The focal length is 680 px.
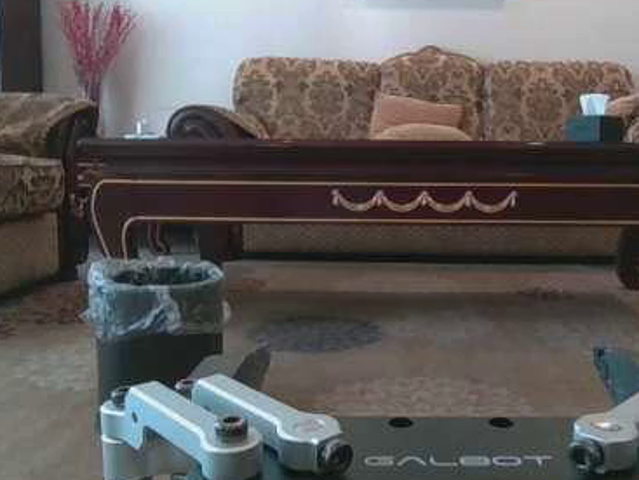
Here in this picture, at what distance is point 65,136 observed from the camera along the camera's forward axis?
2449 mm

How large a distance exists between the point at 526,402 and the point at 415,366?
1.012ft

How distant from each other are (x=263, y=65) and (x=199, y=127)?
0.901 meters

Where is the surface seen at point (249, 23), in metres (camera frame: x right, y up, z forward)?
(-0.384, 1.218, 3.832)

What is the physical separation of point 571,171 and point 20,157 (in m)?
1.676

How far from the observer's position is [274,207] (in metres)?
1.737

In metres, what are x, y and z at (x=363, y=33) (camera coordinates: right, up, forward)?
(0.246, 1.154, 3.753)

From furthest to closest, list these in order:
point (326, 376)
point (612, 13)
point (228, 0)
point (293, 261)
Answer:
1. point (228, 0)
2. point (612, 13)
3. point (293, 261)
4. point (326, 376)

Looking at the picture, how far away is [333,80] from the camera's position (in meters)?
3.508

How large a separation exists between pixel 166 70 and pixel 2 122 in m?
1.570

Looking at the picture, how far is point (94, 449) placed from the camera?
1188 millimetres

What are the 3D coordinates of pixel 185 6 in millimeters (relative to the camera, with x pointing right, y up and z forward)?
(-745, 1319, 3870)

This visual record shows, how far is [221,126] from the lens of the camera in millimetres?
2984

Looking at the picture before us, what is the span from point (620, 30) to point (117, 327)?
3361 millimetres

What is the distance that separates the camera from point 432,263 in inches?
113.79

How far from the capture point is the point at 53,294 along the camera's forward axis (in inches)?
93.97

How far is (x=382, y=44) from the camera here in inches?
147.45

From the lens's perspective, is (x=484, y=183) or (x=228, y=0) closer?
(x=484, y=183)

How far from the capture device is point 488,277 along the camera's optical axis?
2606mm

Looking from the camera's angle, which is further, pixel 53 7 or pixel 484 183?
pixel 53 7

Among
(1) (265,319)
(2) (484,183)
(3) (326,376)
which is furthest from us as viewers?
(1) (265,319)

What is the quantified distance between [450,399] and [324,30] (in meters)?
2.853

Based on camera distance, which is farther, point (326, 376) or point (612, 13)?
point (612, 13)
